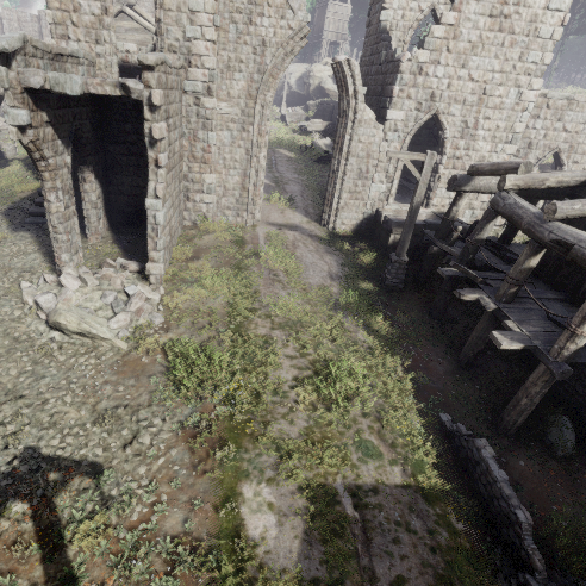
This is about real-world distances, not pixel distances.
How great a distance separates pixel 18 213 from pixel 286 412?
1680 centimetres

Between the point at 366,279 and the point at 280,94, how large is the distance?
42.0 metres

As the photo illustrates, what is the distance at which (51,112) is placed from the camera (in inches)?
425

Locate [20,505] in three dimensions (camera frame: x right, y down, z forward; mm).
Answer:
(-4937, 3859, 6283)

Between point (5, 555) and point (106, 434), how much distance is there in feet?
8.42

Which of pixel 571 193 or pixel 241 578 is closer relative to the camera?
pixel 241 578

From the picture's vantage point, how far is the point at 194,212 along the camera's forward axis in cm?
1699

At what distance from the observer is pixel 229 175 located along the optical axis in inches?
665

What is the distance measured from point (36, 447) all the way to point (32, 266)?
27.4 feet

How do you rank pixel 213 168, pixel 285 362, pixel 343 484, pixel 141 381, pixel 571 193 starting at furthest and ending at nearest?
pixel 213 168 > pixel 571 193 > pixel 285 362 > pixel 141 381 > pixel 343 484

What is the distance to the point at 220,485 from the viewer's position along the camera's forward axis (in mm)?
7252

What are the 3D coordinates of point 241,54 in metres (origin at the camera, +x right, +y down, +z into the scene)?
(-2.05, -9.08, 14.96)

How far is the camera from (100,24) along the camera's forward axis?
13.6 metres

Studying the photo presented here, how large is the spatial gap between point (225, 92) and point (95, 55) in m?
4.89

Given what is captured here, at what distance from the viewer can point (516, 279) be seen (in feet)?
32.8

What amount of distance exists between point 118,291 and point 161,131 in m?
4.94

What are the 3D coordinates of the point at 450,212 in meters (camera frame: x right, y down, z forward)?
(5.39, -2.74, 13.94)

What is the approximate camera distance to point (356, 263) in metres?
16.1

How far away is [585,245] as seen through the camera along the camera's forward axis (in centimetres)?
817

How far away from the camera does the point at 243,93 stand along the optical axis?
15557mm

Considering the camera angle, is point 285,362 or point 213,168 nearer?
point 285,362

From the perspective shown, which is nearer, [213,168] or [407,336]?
[407,336]

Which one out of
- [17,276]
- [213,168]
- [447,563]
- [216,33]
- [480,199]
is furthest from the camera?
[480,199]
